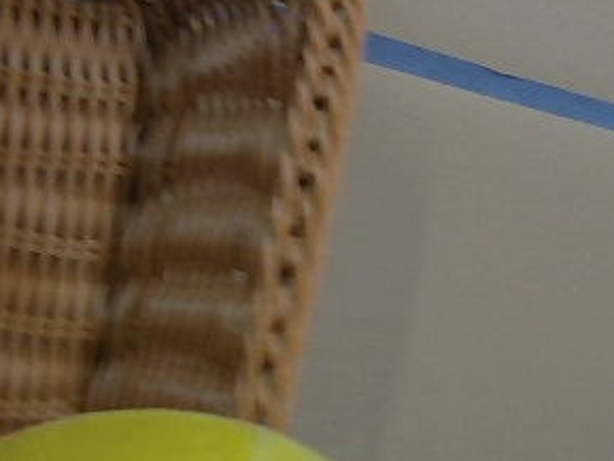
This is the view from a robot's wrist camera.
[request] Compare the depth of the surface at [340, 30] and the surface at [485, 105]; which is closer to the camera? Tell me briefly.
[reply] I'd say the surface at [340, 30].
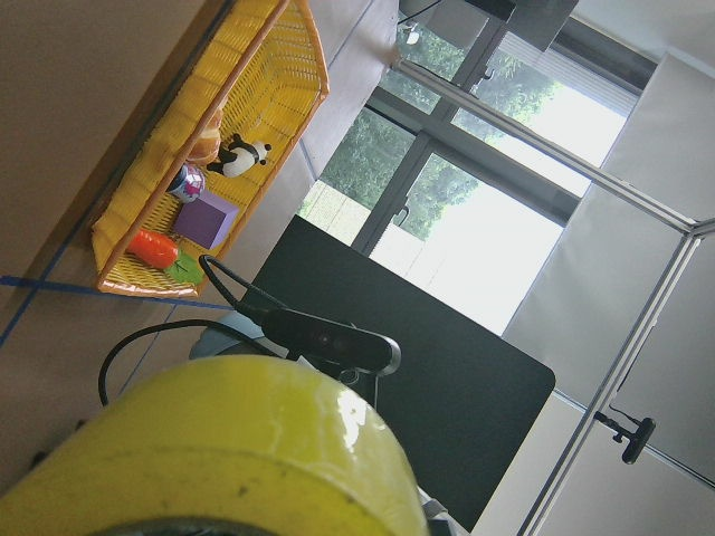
[request] Compare the depth of the surface at [234, 219] and the surface at [152, 347]; which is closer to the camera? Tell me briefly.
[reply] I'd say the surface at [234, 219].
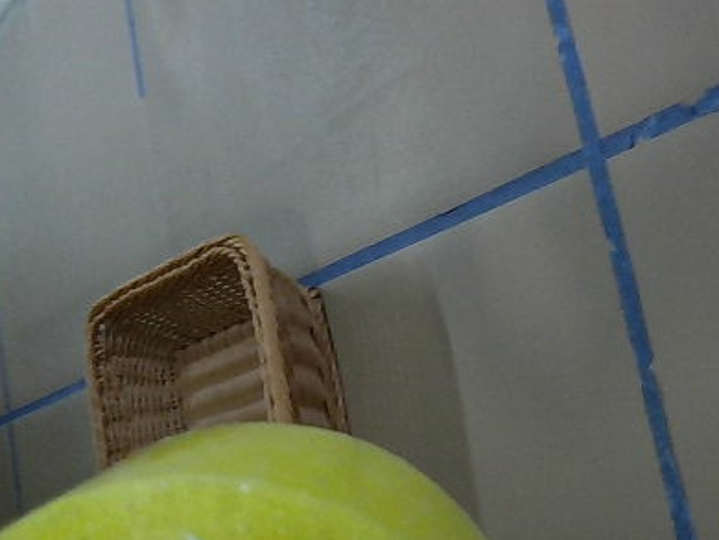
[request] Compare the depth of the surface at [17, 93] and the surface at [436, 168]; which is closer to the camera? Tell me briefly.
[reply] I'd say the surface at [436, 168].
